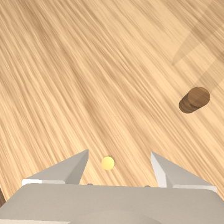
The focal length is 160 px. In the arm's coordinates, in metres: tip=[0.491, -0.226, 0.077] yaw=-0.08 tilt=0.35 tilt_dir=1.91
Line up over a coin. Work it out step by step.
Coin: pixel (107, 163)
Going straight down, the gripper lands at: (127, 149)
Error right in the picture ≈ -0.032 m
Error up in the picture ≈ -0.024 m
Picture right, in the arm's axes = (cos(yaw), sin(yaw)) = (cos(-0.08), sin(-0.08)) = (0.997, -0.080)
Picture up, in the arm's axes = (-sin(yaw), cos(yaw)) = (0.080, 0.997)
Move = error right · picture right + error up · picture up = -0.032 · (0.997, -0.080) + (-0.024) · (0.080, 0.997) = (-0.034, -0.021) m
New position = tip + move = (0.491, -0.226) + (-0.034, -0.021) = (0.457, -0.247) m
Length of the move = √((-0.034)² + (-0.021)²) = 0.040 m
Lined up before the move (within 0.02 m)? 0.040 ≥ 0.02, so no
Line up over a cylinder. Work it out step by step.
Cylinder: pixel (194, 99)
Going straight down, the gripper lands at: (127, 149)
Error right in the picture ≈ 0.090 m
Error up in the picture ≈ 0.069 m
Picture right, in the arm's axes = (cos(yaw), sin(yaw)) = (cos(-0.08), sin(-0.08)) = (0.997, -0.080)
Picture up, in the arm's axes = (-sin(yaw), cos(yaw)) = (0.080, 0.997)
Move = error right · picture right + error up · picture up = 0.090 · (0.997, -0.080) + 0.069 · (0.080, 0.997) = (0.095, 0.062) m
New position = tip + move = (0.491, -0.226) + (0.095, 0.062) = (0.586, -0.164) m
Length of the move = √(0.095² + 0.062²) = 0.113 m
Lined up before the move (within 0.02 m)? 0.113 ≥ 0.02, so no
